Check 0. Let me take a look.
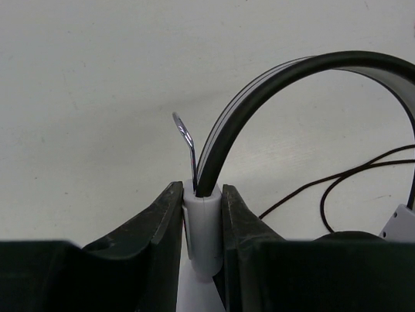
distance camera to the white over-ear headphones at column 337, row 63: 13 cm.
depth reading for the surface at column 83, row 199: 41 cm.
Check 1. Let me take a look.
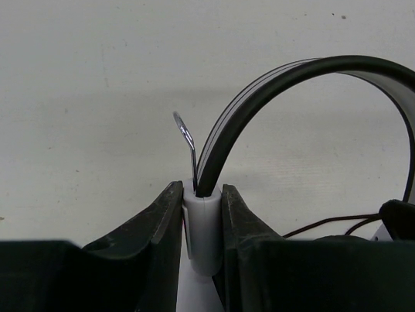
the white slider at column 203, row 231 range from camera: 13 cm.
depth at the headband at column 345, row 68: 13 cm.
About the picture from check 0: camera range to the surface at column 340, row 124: 42 cm.
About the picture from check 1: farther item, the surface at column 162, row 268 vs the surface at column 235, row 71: The surface at column 235, row 71.
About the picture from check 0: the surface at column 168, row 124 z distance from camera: 42 cm.
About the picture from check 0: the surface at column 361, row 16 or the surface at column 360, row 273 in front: The surface at column 360, row 273.
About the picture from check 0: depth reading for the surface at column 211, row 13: 45 cm.
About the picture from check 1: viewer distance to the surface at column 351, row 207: 38 cm.
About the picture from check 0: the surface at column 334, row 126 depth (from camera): 42 cm.
